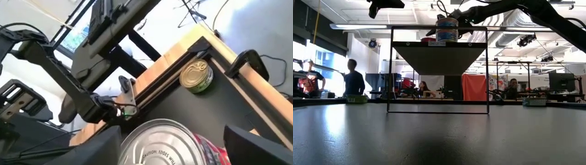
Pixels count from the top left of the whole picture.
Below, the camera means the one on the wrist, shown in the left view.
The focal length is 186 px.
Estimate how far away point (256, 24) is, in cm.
155.9
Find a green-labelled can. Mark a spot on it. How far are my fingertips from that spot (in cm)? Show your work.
Where the fingertips would meet: pixel (175, 132), depth ≈ 10.9 cm
Green-labelled can: pixel (196, 75), depth ≈ 47.9 cm
Forward = object depth - fingertip depth = 47.9 - 10.9 = 37.0 cm
Right of the fingertips ≈ 9.1 cm
Down from the fingertips ≈ -8.4 cm
Distance = sqrt(forward^2 + right^2 + down^2) = sqrt(37.0^2 + 9.1^2 + (-8.4)^2) = 39.0 cm
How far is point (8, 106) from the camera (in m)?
0.254
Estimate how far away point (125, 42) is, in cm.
88.9
